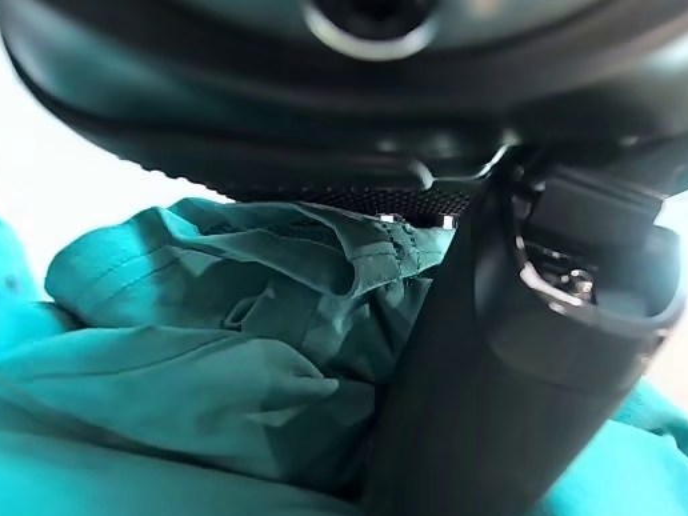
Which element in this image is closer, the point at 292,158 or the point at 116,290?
the point at 292,158

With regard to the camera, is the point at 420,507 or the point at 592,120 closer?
the point at 592,120

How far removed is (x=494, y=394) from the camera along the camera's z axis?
63 millimetres

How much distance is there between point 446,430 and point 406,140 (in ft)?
0.168

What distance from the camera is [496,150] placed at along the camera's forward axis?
6.4 centimetres

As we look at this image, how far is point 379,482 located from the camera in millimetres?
83

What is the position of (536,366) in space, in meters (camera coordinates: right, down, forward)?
(0.030, 0.017, 0.058)

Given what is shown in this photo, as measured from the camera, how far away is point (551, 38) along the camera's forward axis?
4.9cm

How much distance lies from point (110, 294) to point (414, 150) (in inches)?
3.12

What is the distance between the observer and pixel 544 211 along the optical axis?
0.063 meters

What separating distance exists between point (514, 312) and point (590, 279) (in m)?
0.015

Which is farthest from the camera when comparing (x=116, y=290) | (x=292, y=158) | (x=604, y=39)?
(x=116, y=290)

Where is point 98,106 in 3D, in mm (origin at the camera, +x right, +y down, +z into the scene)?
(-36, -22, 67)

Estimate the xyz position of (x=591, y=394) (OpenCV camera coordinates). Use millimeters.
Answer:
(39, 21, 58)

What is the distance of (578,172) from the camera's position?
0.060m

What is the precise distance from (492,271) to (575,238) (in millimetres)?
17

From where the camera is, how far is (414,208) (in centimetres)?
9.1

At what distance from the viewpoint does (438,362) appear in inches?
2.77

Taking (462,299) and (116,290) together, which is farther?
(116,290)

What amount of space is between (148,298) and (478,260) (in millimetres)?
76

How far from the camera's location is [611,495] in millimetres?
83

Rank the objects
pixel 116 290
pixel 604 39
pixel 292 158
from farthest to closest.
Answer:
pixel 116 290, pixel 292 158, pixel 604 39

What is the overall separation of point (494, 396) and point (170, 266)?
80 millimetres
